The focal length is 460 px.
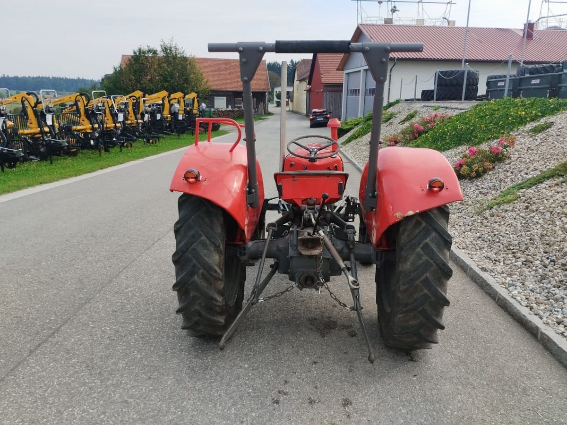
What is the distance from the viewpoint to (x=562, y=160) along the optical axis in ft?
21.2

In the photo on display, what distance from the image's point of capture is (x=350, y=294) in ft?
14.5

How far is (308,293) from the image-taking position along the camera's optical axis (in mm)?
4387

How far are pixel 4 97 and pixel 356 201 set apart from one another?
14.1 m

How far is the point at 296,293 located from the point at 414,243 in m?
1.68

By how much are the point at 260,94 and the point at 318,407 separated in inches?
2200

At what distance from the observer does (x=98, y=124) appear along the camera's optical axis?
16.0 meters

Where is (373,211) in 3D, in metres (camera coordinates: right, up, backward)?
(0.65, 0.01, -3.31)

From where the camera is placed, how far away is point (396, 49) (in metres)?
2.77

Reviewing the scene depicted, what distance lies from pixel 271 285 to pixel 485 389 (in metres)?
2.23

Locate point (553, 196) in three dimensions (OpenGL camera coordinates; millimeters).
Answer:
(3316, 195, -5625)

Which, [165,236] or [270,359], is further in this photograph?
[165,236]

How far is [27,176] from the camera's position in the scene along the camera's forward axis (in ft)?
36.6

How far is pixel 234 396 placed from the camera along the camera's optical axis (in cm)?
282

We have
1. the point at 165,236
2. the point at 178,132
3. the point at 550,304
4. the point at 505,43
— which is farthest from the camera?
the point at 505,43

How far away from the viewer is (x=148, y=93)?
34.0 metres

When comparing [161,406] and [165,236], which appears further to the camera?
[165,236]

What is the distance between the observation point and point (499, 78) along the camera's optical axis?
1702cm

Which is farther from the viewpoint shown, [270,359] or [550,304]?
[550,304]

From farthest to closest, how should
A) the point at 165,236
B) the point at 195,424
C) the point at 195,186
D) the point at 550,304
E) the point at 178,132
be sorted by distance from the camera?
the point at 178,132 → the point at 165,236 → the point at 550,304 → the point at 195,186 → the point at 195,424

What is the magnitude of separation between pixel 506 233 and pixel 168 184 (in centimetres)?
756

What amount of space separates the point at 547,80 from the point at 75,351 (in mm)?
13972

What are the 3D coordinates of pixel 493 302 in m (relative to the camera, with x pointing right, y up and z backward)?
(1.94, -0.84, -4.24)
